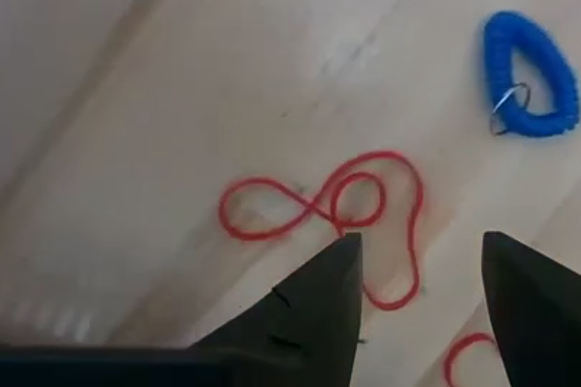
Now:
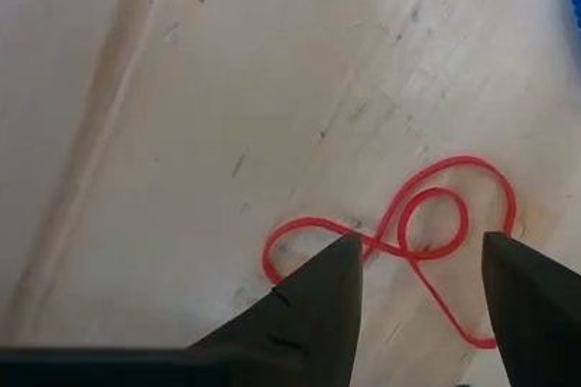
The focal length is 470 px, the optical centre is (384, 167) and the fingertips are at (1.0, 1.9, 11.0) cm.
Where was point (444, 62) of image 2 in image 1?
[386, 79]
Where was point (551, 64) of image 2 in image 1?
[462, 94]
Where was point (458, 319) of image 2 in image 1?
[367, 283]
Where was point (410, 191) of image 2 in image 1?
[344, 171]
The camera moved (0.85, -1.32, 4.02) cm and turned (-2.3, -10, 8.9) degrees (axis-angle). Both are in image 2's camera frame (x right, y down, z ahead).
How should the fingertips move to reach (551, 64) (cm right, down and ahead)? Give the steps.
Match in image 1: (462, 94)
Lens distortion: small, but the point shifts too little to triangulate reliably
Depth by eye: about 14.2 cm
Right of the camera = (x - centre x) * depth / focal length = (551 - 384) * 14.2 / 470 = 5.0 cm
Down from the camera = (y - centre y) * depth / focal length = (64 - 167) * 14.2 / 470 = -3.1 cm
From the fingertips = (right, down, depth) - fingertips = (5.0, -3.1, 14.2) - (1.0, 1.9, 11.0) = (4.0, -5.0, 3.2) cm
Would the fingertips close on that exact spot? no
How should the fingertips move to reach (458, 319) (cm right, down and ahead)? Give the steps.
Match in image 1: (367, 283)
Lens distortion: small
Without the rotation = (367, 283) rotated by (2.3, 10, -8.9) degrees = (466, 259)
Disparity in y = 259 - 319 = -60 px
Pixels from centre = 259 - 167 = 92 px
Depth = (focal length * move down - pixels from centre * move ahead) / disparity = (470 * (-1.32) - 92 * 4.02) / (-60) = (-620.4 - 369.84) / (-60) = -990.24 / (-60) = 16.5 cm
Right of the camera = (x - centre x) * depth / focal length = (458 - 384) * 16.5 / 470 = 2.6 cm
Down from the camera = (y - centre y) * depth / focal length = (319 - 167) * 16.5 / 470 = 5.3 cm
From the fingertips = (right, down, depth) - fingertips = (2.6, 5.3, 16.5) - (1.0, 1.9, 11.0) = (1.6, 3.4, 5.5) cm
Would the fingertips close on that exact spot? no
